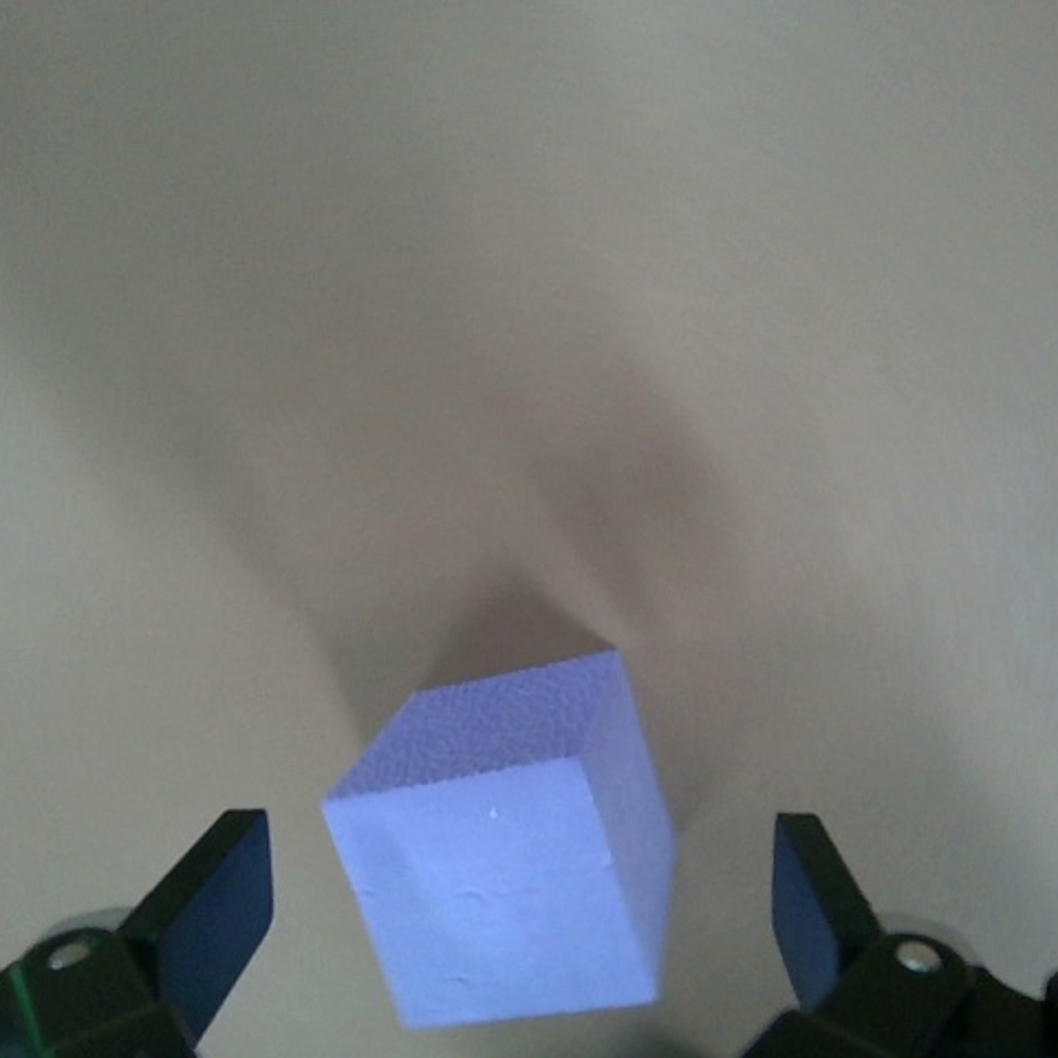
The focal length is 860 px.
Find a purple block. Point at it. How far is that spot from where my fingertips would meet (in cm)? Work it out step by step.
Where the fingertips would meet: pixel (522, 861), depth: about 16.4 cm
Purple block: pixel (503, 827), depth: about 17.3 cm
Forward = object depth - fingertip depth = 17.3 - 16.4 = 0.9 cm
Right of the fingertips: about -0.4 cm
Down from the fingertips: about -0.4 cm
Total distance = sqrt(forward^2 + right^2 + down^2) = sqrt(0.9^2 + (-0.4)^2 + (-0.4)^2) = 1.1 cm
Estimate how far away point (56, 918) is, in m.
0.284
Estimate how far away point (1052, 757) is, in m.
0.214
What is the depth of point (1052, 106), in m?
0.180
